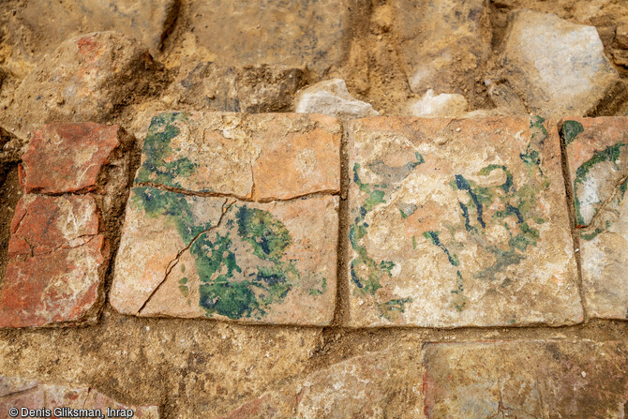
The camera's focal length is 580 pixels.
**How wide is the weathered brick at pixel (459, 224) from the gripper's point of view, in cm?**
12.8 centimetres.

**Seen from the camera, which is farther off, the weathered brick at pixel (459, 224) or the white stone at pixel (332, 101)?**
The white stone.

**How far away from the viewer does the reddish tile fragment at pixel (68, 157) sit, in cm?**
33.0 centimetres.

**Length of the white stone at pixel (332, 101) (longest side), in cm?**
5.1 centimetres.

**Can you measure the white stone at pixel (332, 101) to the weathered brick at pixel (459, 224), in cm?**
11.1 centimetres.

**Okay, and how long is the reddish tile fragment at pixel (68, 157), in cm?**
6.4 centimetres.

